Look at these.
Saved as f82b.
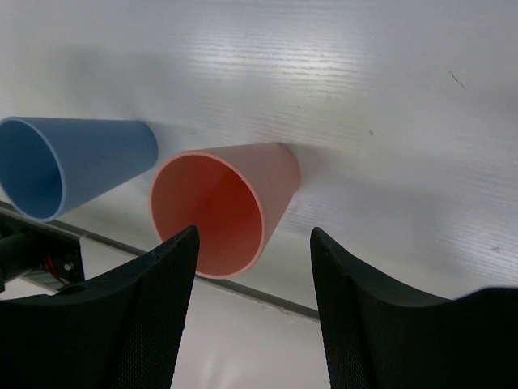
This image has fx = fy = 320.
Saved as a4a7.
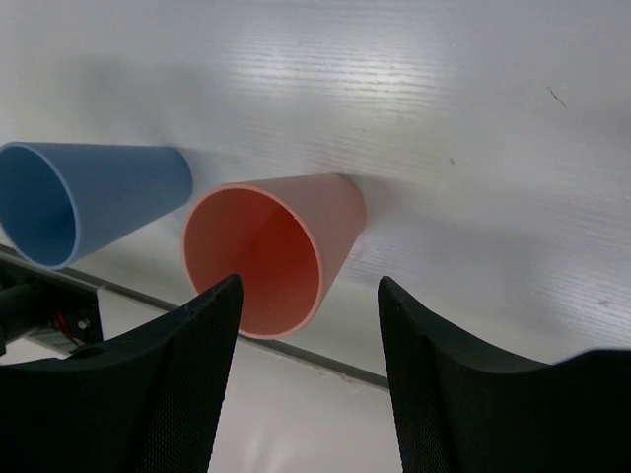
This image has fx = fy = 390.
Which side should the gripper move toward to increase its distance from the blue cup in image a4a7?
right
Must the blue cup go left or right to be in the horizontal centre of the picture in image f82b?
right
